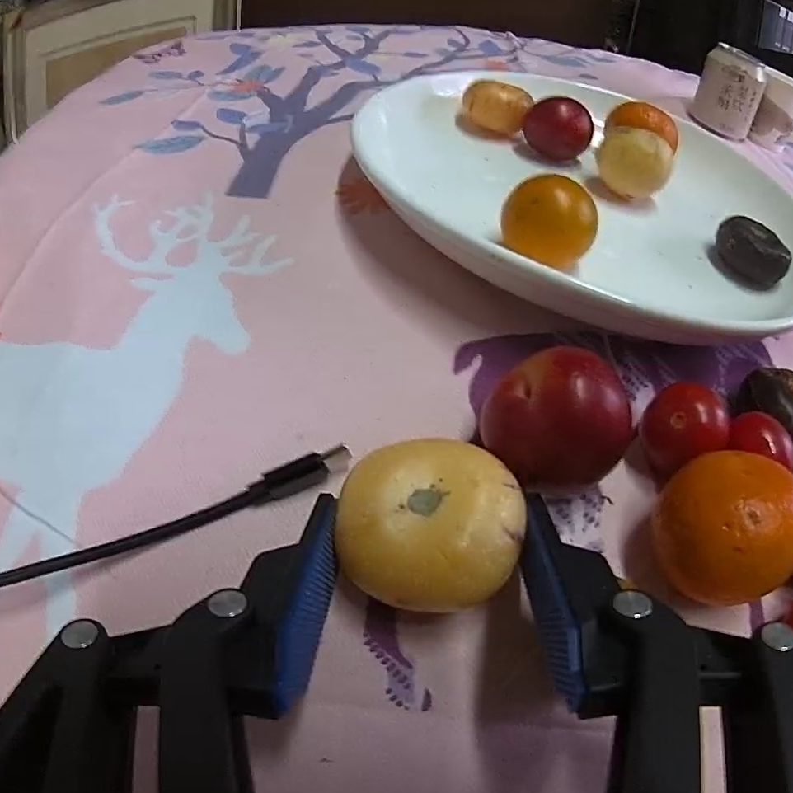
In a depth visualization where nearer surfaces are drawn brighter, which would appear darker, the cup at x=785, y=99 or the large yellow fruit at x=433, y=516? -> the cup
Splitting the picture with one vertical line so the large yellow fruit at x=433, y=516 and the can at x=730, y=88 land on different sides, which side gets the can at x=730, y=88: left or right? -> right
